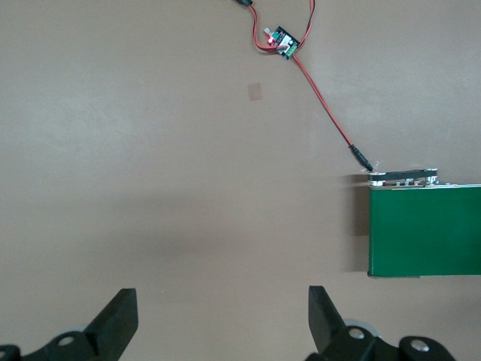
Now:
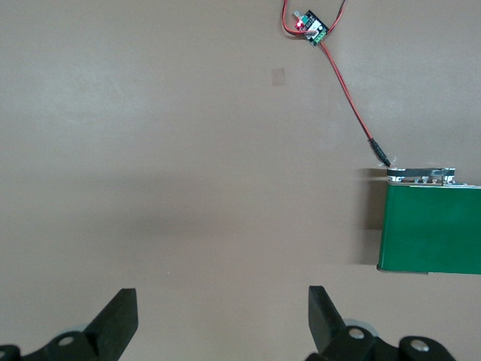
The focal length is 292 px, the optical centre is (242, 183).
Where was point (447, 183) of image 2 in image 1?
[430, 184]
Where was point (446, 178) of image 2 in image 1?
[429, 179]
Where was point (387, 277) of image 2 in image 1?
[378, 283]
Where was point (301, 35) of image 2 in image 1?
[273, 50]
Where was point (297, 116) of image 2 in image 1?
[277, 129]
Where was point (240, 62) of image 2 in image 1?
[217, 81]
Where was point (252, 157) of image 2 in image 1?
[235, 171]
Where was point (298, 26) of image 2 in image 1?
[270, 42]
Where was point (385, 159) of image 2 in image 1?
[367, 164]
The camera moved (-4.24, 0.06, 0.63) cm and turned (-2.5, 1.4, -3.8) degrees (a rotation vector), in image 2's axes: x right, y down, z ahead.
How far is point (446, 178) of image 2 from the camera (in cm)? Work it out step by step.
Match in image 1: (429, 179)
Lens distortion: small
Corrected for the turn = (429, 179) rotated by (2.5, -1.4, 3.8) degrees = (419, 178)
Disparity in x = 419 - 446 = -27 px
Pixels from centre = 419 - 242 = 177 px
Depth = (focal length * move right - pixels from centre * move ahead) / disparity = (292 * (-4.24) - 177 * 0.63) / (-27) = (-1238.08 - 111.51) / (-27) = -1349.59 / (-27) = 50.0 cm
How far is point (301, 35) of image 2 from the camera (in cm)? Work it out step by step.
Match in image 1: (273, 50)
Lens distortion: small
Corrected for the turn = (273, 50) rotated by (2.5, -1.4, 3.8) degrees = (276, 37)
Disparity in x = 276 - 301 = -25 px
Pixels from centre = 276 - 242 = 34 px
Depth = (focal length * move right - pixels from centre * move ahead) / disparity = (292 * (-4.24) - 34 * 0.63) / (-25) = (-1238.08 - 21.42) / (-25) = -1259.5 / (-25) = 50.4 cm
